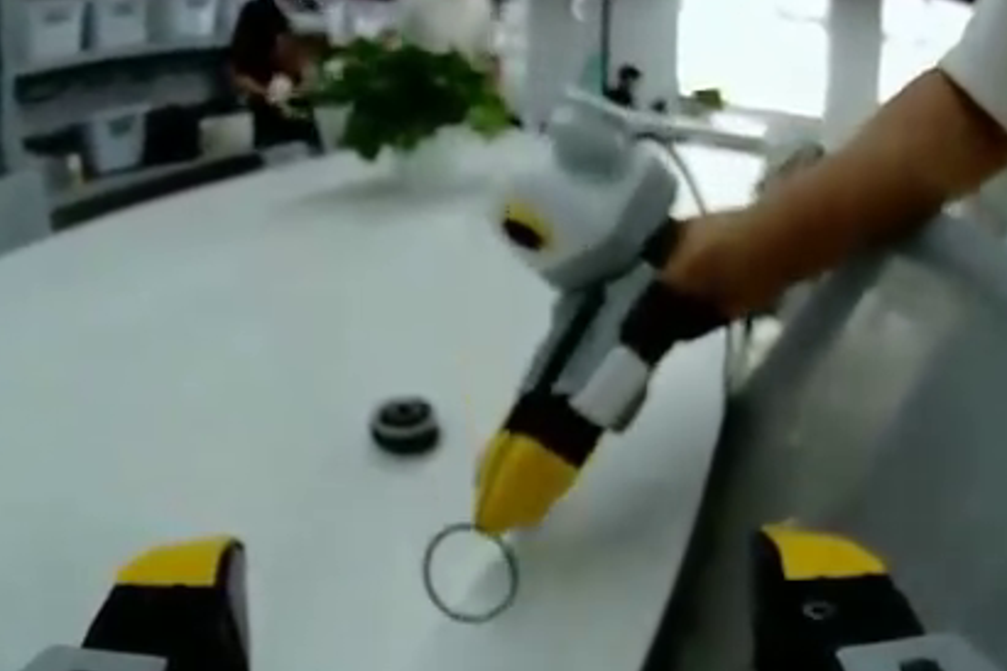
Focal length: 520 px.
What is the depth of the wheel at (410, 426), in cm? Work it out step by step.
Real size ~ 4.0 cm
Edges: (371, 426), (437, 426)
Size in pixels = 437 - 371 = 66 px
Depth = focal length * real size / size in pixels = 520 * 4.0 / 66 = 31.5 cm
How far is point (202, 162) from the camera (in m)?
2.077
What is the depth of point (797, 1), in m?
3.801
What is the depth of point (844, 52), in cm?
372.7
